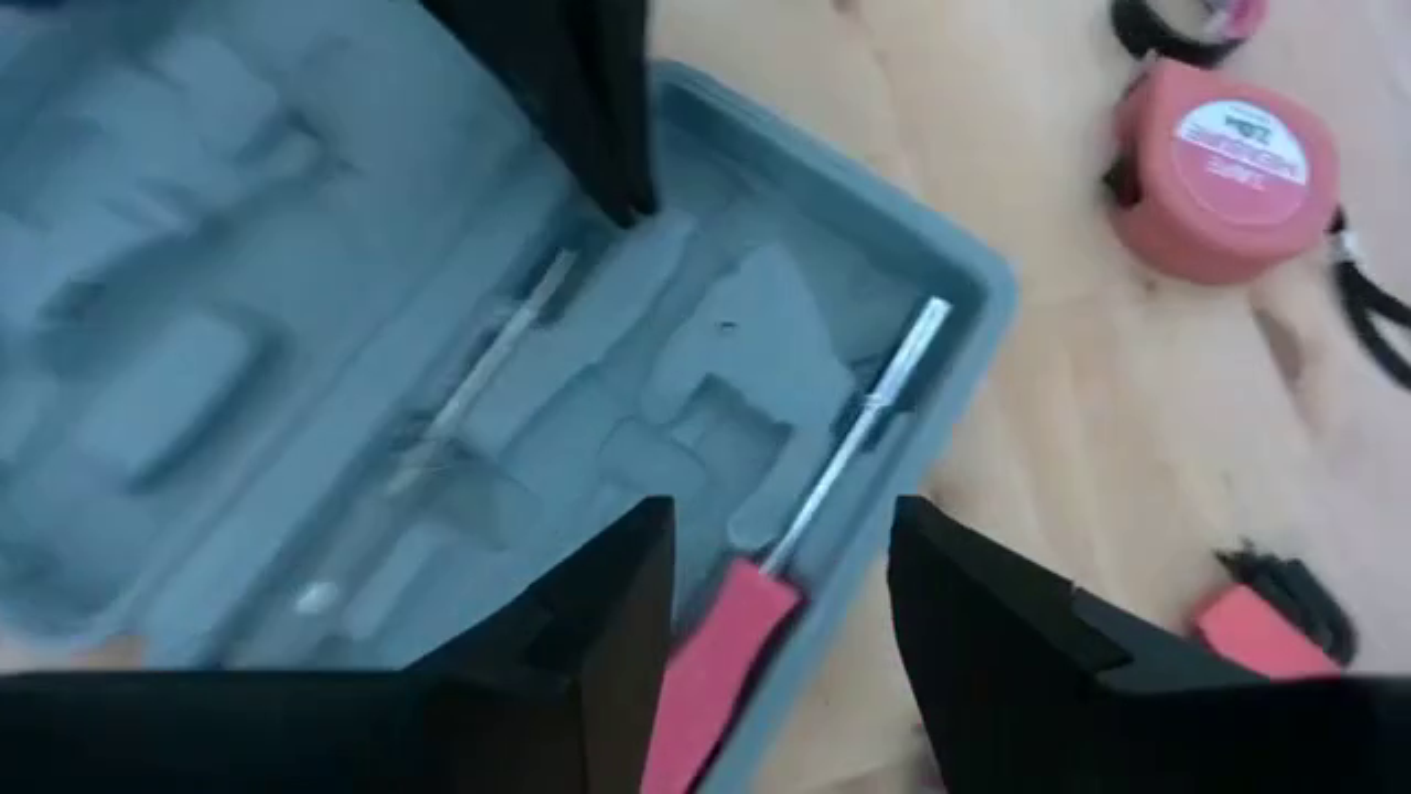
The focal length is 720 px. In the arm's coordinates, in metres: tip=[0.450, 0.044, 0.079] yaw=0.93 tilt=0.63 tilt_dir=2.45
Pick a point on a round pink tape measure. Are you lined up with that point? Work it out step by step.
Round pink tape measure: pixel (1213, 164)
Spot straight below the gripper: (740, 553)
Error right in the picture ~ 0.142 m
Error up in the picture ~ 0.113 m
Picture right, in the arm's axes = (cos(yaw), sin(yaw)) = (cos(0.93), sin(0.93)) = (0.598, 0.802)
Picture up, in the arm's axes = (-sin(yaw), cos(yaw)) = (-0.802, 0.598)
Move = error right * picture right + error up * picture up = 0.142 * (0.598, 0.802) + 0.113 * (-0.802, 0.598) = (-0.006, 0.181) m
Target = tip + move = (0.450, 0.044) + (-0.006, 0.181) = (0.444, 0.225) m
Length of the move = sqrt((-0.006)**2 + 0.181**2) = 0.181 m
Lined up (within 0.02 m)? 0.181 >= 0.02, so no
